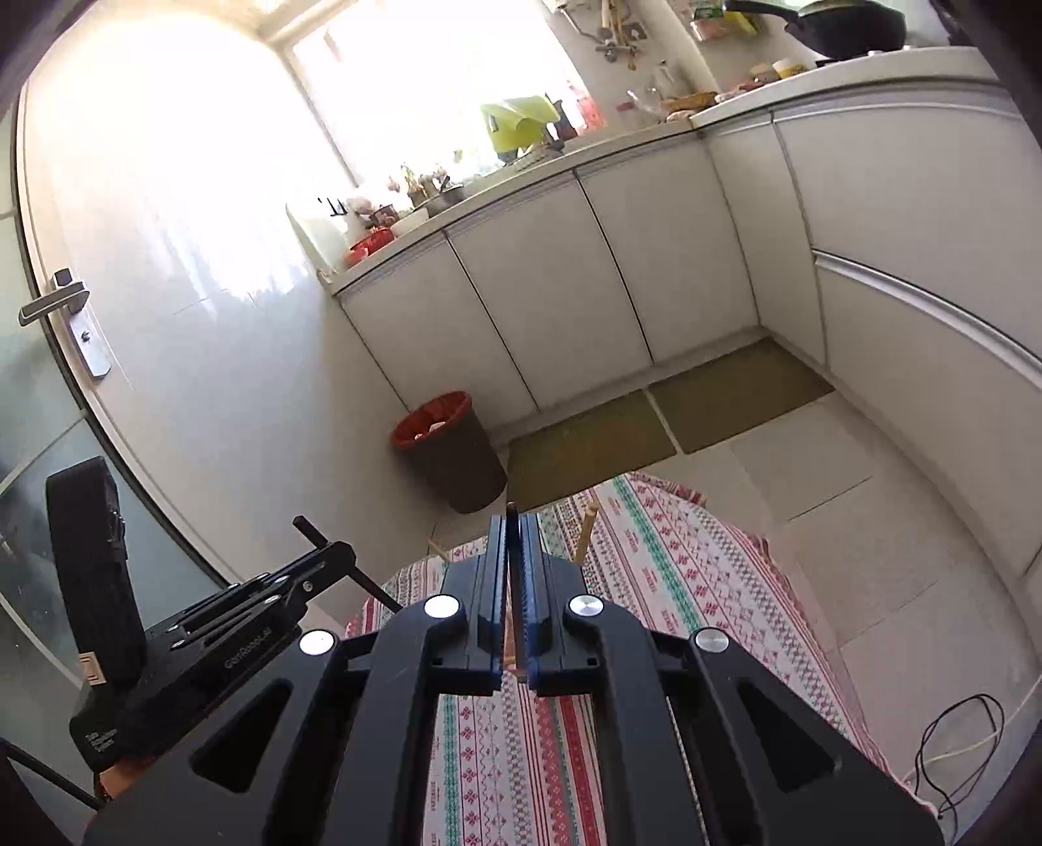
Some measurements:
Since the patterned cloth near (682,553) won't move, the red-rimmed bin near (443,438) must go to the right in the image to meet it.
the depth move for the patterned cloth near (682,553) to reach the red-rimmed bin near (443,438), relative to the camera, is farther
